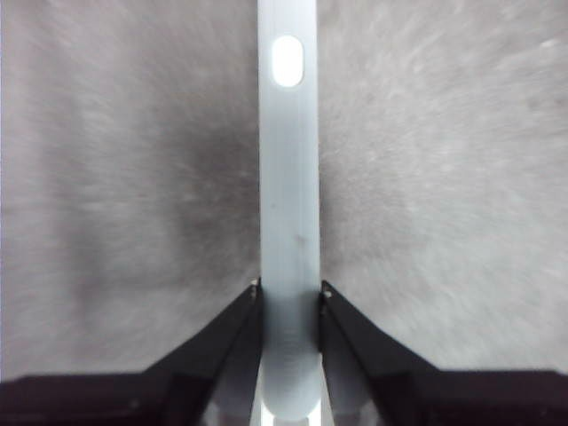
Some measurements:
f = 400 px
Please tell me the depth of the spot at pixel x=423, y=244 as seen from the camera. No need to be exact. Tell me briefly.
Answer:
Around 0.25 m.
What's the depth of the spot at pixel x=372, y=172 in this frame? No need to be exact. Answer in a sentence.
Answer:
I'd say 0.26 m.
Tell me the distance from the camera to the spot at pixel x=250, y=303. No need to be exact. Tell me briefly.
Answer:
Estimated at 0.11 m.
Depth estimate for the spot at pixel x=425, y=271, please. No need to be exact. Tell me briefly.
Answer:
Around 0.24 m.
Check whether the spot at pixel x=275, y=332 lies at a greater depth than the spot at pixel x=340, y=216.
Answer:
No
How much is the distance from the spot at pixel x=340, y=216 to the spot at pixel x=372, y=172? No need to be exact. Answer in a sentence.
Answer:
My estimate is 0.04 m.
